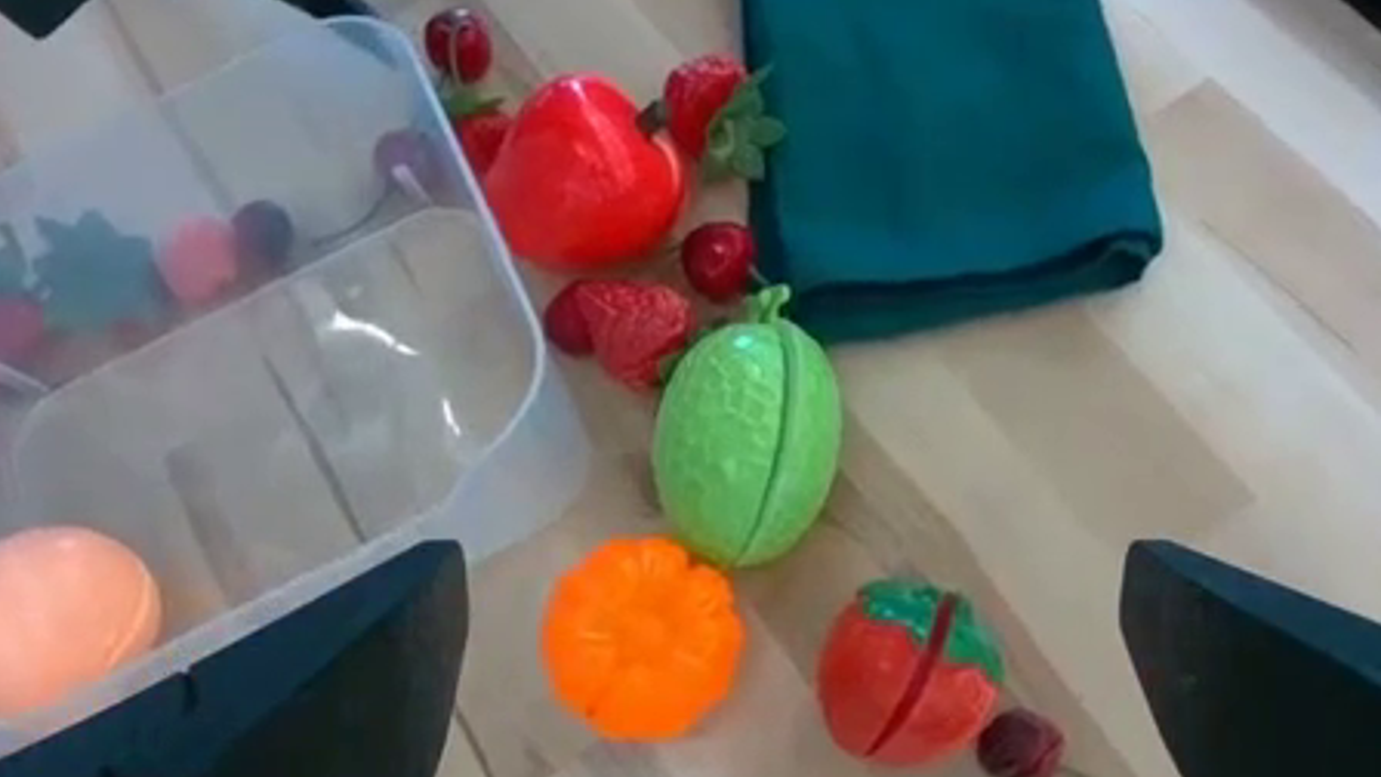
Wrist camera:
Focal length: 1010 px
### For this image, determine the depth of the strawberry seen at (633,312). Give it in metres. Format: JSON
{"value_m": 0.290}

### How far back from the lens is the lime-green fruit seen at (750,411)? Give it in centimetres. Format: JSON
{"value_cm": 25.8}

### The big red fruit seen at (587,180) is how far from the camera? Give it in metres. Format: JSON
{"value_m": 0.288}

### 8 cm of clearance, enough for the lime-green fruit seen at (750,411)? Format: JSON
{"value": true}

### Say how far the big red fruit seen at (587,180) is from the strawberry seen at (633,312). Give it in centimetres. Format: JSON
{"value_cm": 4.0}

